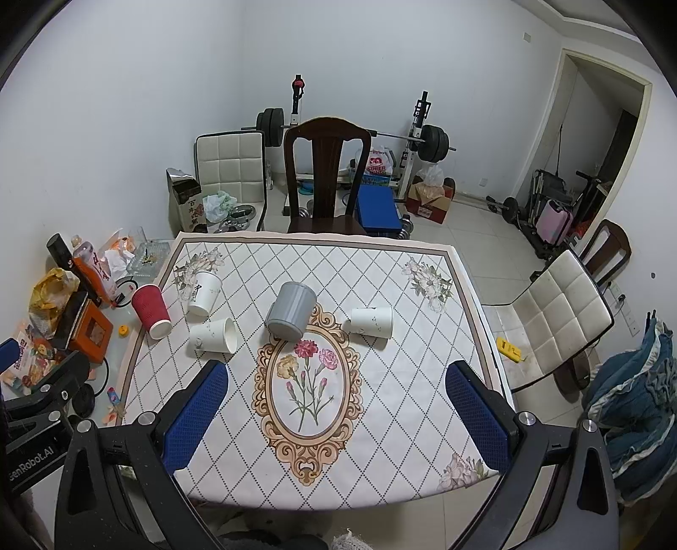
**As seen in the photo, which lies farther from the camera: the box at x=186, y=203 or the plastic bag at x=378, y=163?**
The plastic bag.

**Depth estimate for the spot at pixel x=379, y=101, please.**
About 1.78 m.

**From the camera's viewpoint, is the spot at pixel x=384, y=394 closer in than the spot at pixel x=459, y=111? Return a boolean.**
True

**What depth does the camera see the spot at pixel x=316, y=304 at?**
About 0.60 m.

